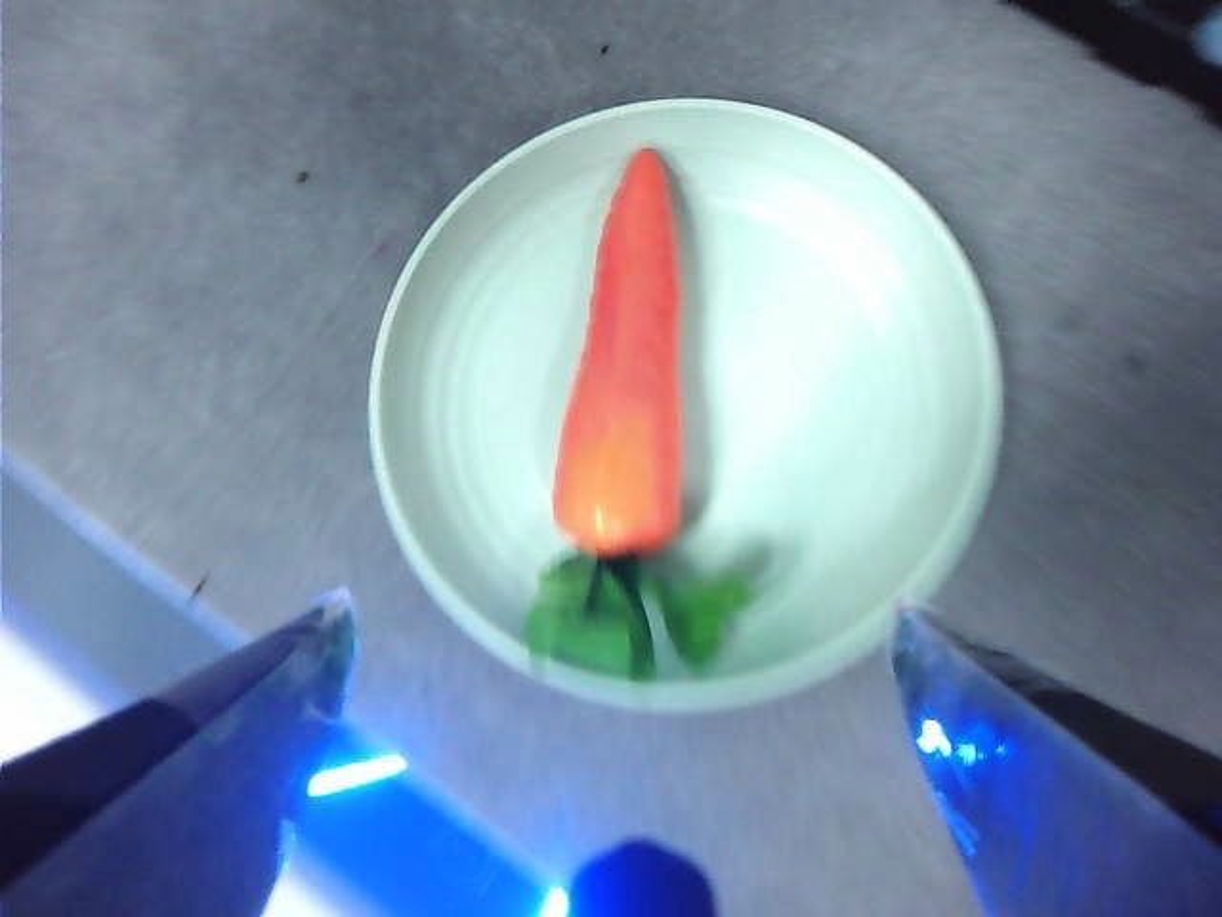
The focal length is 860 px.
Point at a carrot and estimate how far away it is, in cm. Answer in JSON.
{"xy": [621, 440], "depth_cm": 25.6}
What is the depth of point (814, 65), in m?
0.308
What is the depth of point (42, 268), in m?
0.328
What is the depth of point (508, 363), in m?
0.298
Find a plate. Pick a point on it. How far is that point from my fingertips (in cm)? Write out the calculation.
Where the fingertips would meet: at (625, 622), depth ≈ 13.4 cm
Plate: at (842, 373), depth ≈ 28.8 cm
Forward = object depth - fingertip depth = 28.8 - 13.4 = 15.4 cm
Right of the fingertips ≈ 7.3 cm
Down from the fingertips ≈ -5.3 cm
Distance = sqrt(forward^2 + right^2 + down^2) = sqrt(15.4^2 + 7.3^2 + (-5.3)^2) = 17.8 cm
